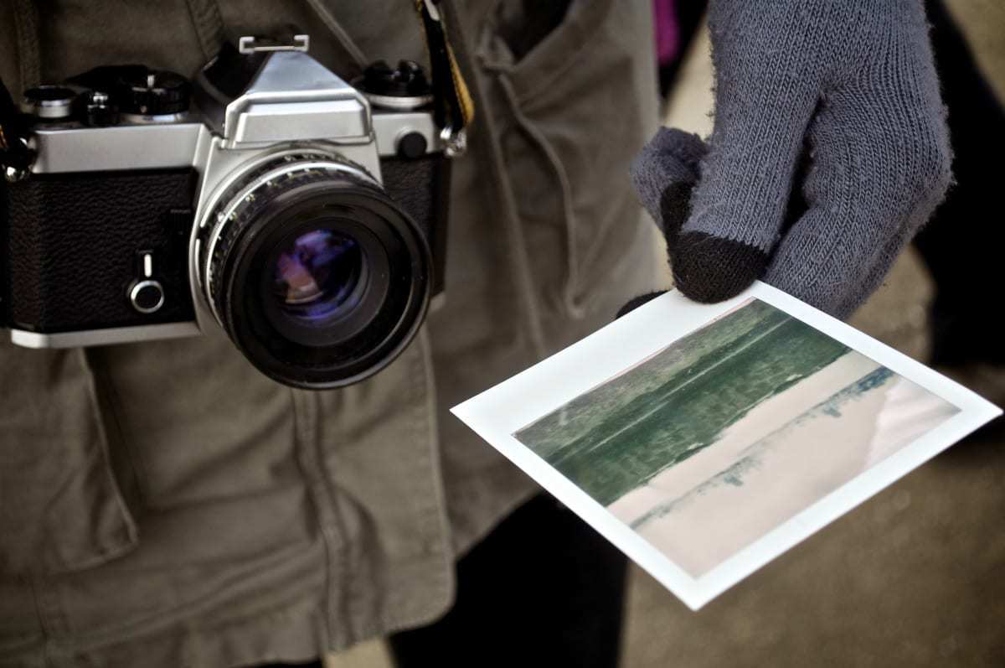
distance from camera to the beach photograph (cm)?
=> Around 38.7 cm
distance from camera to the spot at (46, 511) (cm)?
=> Around 45.3 cm
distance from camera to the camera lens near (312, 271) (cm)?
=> Around 44.9 cm
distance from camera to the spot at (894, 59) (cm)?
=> Around 39.4 cm
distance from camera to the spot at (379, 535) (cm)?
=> Around 49.3 cm
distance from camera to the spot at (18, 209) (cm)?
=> Around 42.9 cm
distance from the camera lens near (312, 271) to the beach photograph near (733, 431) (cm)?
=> Around 12.0 cm
